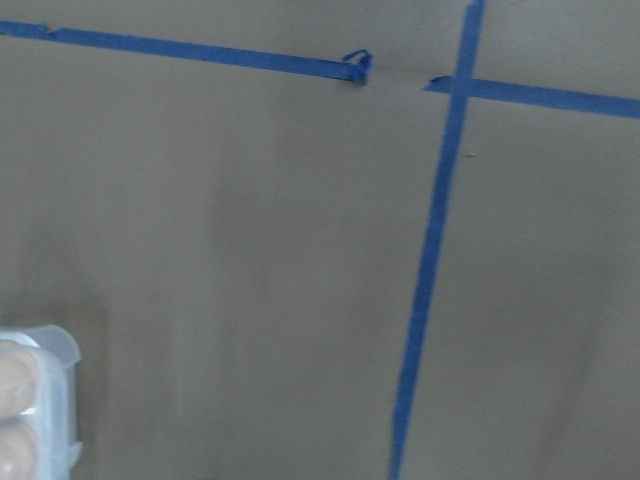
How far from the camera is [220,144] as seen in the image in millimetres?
283

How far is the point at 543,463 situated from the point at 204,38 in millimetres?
317

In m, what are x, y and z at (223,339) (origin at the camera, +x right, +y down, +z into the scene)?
(-0.060, 0.062, 0.285)

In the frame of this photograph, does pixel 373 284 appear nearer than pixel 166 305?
Yes

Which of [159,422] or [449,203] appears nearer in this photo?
[449,203]

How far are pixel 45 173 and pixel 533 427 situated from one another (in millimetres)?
336

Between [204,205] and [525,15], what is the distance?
0.699ft

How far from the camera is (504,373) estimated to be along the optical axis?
0.259 m

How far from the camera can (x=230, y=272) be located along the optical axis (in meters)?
0.283

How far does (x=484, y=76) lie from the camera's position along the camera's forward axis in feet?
0.845

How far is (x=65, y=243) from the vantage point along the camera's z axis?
0.301 m

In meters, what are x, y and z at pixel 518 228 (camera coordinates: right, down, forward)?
(0.109, -0.006, 0.256)

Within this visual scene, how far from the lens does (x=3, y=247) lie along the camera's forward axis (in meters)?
0.308

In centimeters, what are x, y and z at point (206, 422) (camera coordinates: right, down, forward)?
(-7.1, 11.4, 28.7)

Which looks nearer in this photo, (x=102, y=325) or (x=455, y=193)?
(x=455, y=193)

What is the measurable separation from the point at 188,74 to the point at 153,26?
39 millimetres

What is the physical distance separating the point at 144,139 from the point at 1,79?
0.112 meters

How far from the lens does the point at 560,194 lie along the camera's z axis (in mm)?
252

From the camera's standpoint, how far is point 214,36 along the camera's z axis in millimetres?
282

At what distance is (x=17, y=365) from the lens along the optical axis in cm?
25.2
